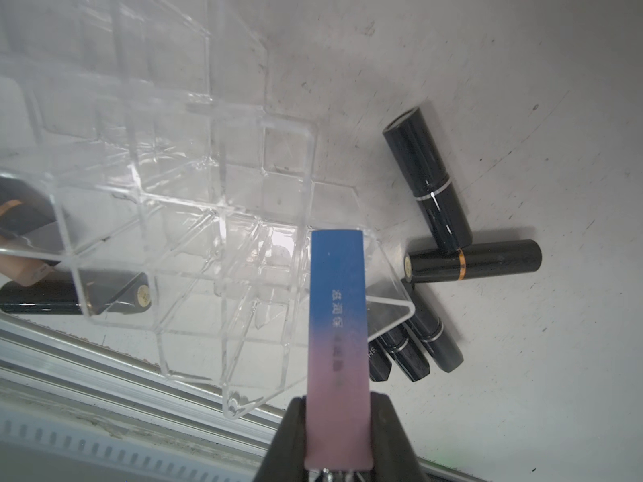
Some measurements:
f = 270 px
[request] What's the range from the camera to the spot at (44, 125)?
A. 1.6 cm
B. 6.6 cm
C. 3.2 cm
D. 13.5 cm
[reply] D. 13.5 cm
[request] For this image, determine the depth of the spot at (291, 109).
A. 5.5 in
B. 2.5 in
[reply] A. 5.5 in
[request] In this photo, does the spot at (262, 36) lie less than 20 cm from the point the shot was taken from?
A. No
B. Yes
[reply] B. Yes
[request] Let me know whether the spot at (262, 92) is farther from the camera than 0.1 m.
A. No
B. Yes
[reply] B. Yes
